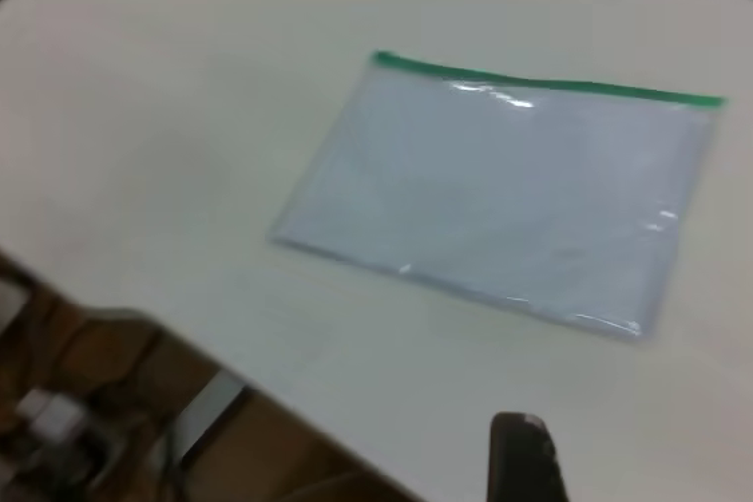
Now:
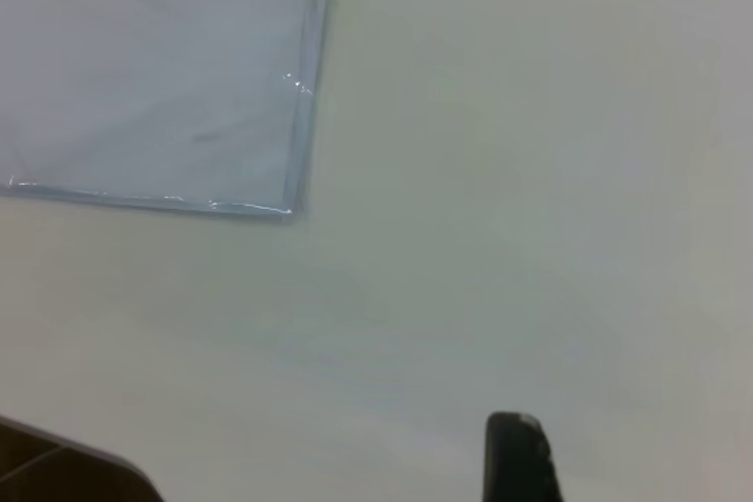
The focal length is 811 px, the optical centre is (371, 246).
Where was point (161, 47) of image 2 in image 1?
[543, 164]
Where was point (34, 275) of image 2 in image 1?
[414, 349]
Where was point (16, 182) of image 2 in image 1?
[410, 267]
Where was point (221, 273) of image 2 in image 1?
[569, 381]
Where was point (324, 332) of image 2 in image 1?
[660, 459]
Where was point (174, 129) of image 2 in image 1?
[545, 240]
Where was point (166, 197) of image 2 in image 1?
[530, 301]
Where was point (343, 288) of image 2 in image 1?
[684, 420]
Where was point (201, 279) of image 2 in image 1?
[551, 382]
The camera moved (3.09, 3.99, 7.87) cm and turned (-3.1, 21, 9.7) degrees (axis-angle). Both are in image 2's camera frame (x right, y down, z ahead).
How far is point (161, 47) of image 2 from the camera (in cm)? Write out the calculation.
In image 1: (543, 164)
Lens distortion: small
Without the rotation = (543, 164) rotated by (3.1, -21, -9.7) degrees = (224, 117)
Disparity in y = 117 - 47 = 70 px
Pixels from centre = 117 - 246 = -129 px
Depth = (focal length * move down - pixels from centre * move ahead) / disparity = (811 * 3.99 - (-129) * 7.87) / 70 = (3235.89 - (-1015.23)) / 70 = 4251.12 / 70 = 60.7 cm
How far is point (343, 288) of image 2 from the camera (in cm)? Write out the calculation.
In image 1: (684, 420)
Lens distortion: small
Without the rotation = (684, 420) rotated by (3.1, -21, -9.7) degrees = (391, 337)
Disparity in y = 337 - 288 = 49 px
Pixels from centre = 337 - 246 = 91 px
Depth = (focal length * move down - pixels from centre * move ahead) / disparity = (811 * 3.99 - 91 * 7.87) / 49 = (3235.89 - 716.17) / 49 = 2519.72 / 49 = 51.4 cm
